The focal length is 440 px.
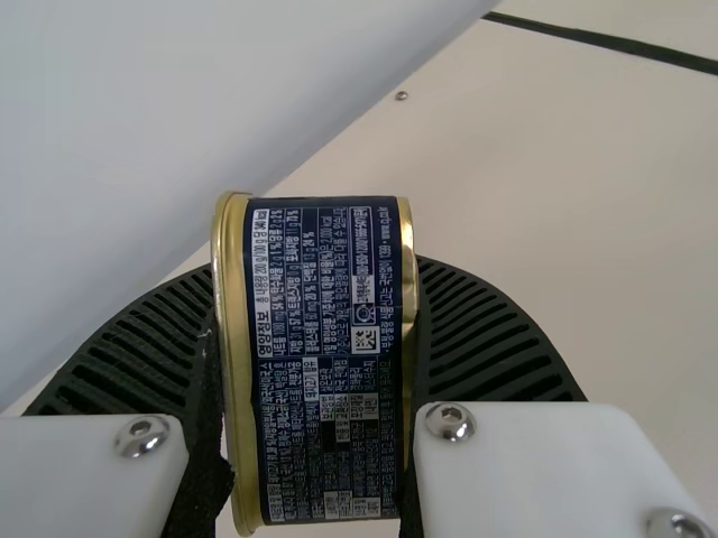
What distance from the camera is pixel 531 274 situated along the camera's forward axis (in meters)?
0.352

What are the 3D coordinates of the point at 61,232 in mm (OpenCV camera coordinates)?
(-273, -27, 397)

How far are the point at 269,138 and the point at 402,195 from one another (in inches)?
6.74

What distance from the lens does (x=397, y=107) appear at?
1.648ft

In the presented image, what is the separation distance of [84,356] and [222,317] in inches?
1.12

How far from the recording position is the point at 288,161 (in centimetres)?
52.4

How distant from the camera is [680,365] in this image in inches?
11.36

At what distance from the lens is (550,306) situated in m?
0.334

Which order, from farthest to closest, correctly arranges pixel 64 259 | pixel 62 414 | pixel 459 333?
pixel 64 259
pixel 459 333
pixel 62 414

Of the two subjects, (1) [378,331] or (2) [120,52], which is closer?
(1) [378,331]

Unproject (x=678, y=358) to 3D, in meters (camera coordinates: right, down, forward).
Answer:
(0.214, 0.065, 0.291)

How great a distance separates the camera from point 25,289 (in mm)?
402

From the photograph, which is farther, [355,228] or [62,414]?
[355,228]

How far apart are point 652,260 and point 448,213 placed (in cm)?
16.6

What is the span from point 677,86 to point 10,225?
616mm

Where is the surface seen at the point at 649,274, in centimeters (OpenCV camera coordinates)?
(21.8, 0.9, 32.6)

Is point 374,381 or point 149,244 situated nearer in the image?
point 374,381

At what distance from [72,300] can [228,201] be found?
0.421 meters

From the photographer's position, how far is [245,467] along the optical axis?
107 mm

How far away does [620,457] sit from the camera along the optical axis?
2.46 inches

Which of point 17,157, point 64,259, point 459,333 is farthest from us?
point 64,259

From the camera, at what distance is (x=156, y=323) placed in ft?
0.327

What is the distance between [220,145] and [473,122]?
10.51 inches
